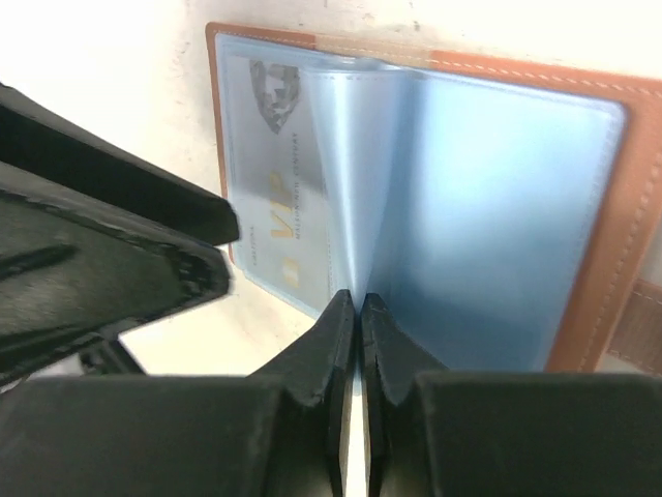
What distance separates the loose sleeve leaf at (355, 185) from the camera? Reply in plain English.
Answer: Its depth is about 4.7 inches.
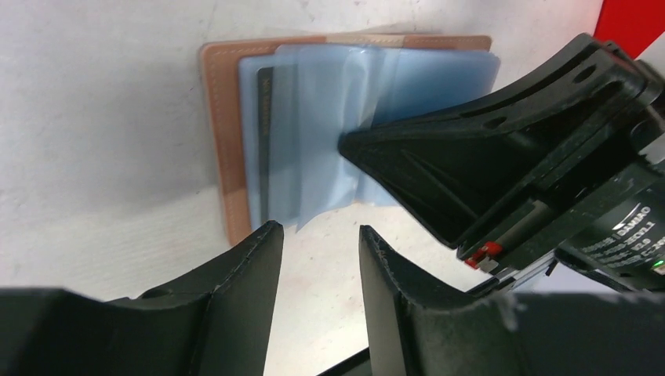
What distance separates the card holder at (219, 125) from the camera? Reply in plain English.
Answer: Its depth is about 5.9 inches.
